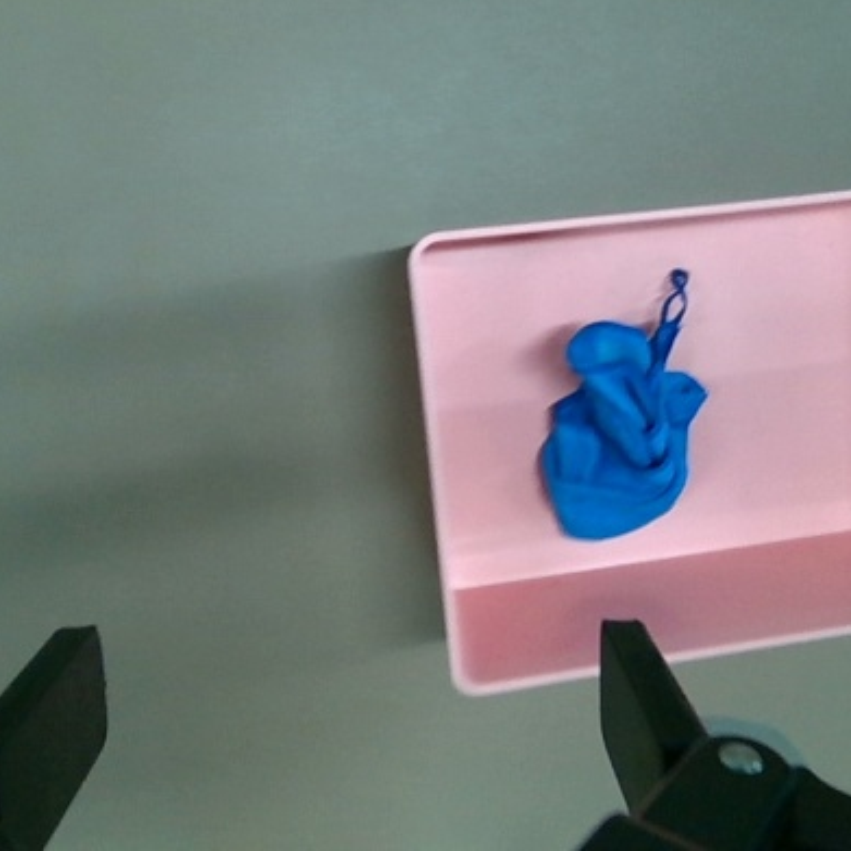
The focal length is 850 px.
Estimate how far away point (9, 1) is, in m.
0.46
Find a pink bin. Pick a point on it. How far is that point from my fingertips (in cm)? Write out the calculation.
Where the fingertips would meet: pixel (352, 638), depth ≈ 16.4 cm
Pink bin: pixel (849, 340), depth ≈ 53.5 cm
Ahead = object depth - fingertip depth = 53.5 - 16.4 = 37.1 cm
Right of the fingertips ≈ 29.3 cm
Down from the fingertips ≈ -5.4 cm
Distance = √(ahead² + right² + down²) = √(37.1² + 29.3² + (-5.4)²) = 47.6 cm
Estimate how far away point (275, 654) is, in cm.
53.1
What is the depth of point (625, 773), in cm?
13.2
